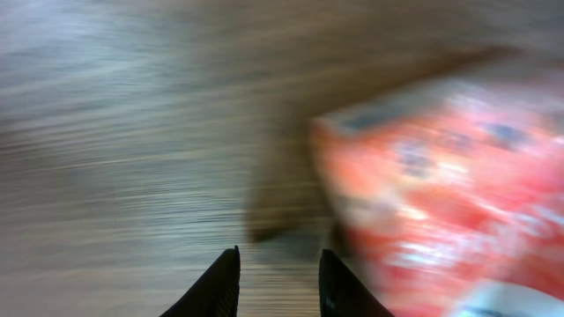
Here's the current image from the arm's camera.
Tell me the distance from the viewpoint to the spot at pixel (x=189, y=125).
approx. 8.6 centimetres
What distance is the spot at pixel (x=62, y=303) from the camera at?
approx. 12.7 centimetres
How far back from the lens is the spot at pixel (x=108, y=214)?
approx. 10.3 centimetres
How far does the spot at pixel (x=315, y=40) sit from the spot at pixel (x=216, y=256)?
approx. 8.2 centimetres
